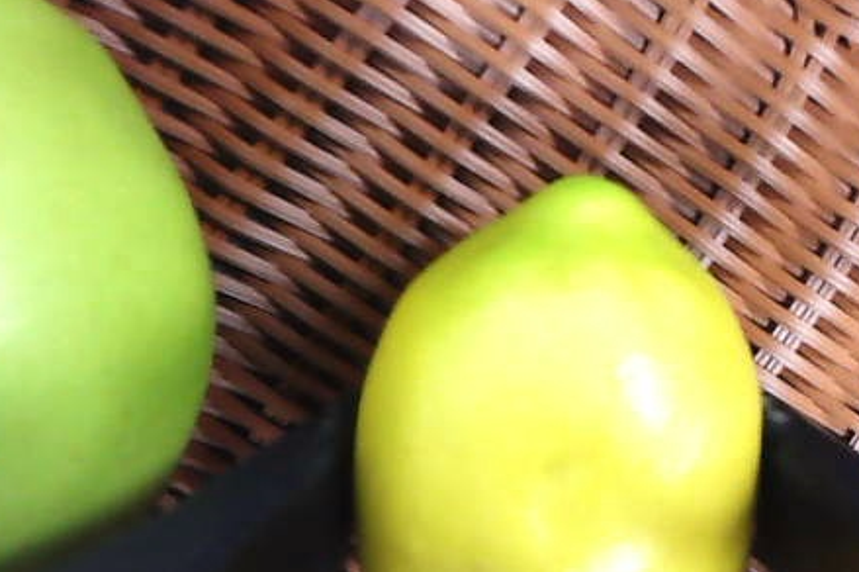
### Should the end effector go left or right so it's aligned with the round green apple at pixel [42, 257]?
Looks like left.

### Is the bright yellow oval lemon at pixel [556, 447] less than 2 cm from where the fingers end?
No

